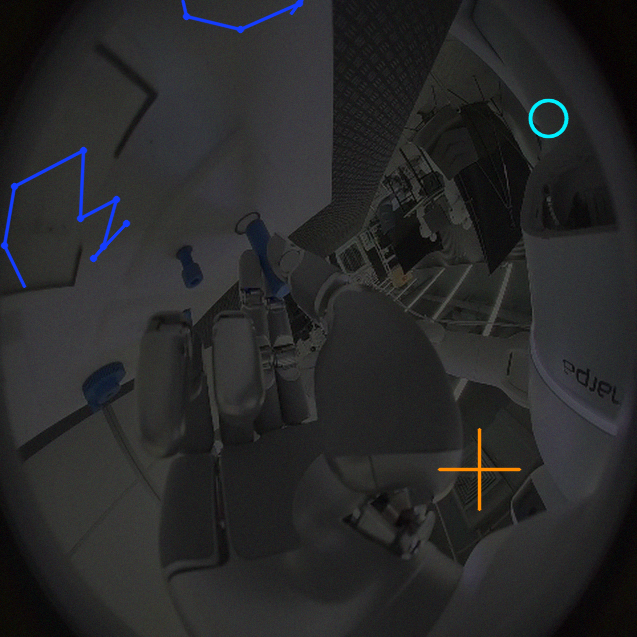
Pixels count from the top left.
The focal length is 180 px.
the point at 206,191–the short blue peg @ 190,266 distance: 4.2 cm
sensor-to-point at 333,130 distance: 10.2 cm
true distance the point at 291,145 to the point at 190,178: 6.1 cm
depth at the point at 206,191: 7.8 cm
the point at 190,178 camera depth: 6.3 cm
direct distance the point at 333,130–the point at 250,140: 6.8 cm
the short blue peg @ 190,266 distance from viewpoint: 10.0 cm
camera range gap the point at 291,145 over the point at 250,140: 2.0 cm
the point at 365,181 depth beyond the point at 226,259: 6.7 cm
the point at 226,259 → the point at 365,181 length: 20.6 cm
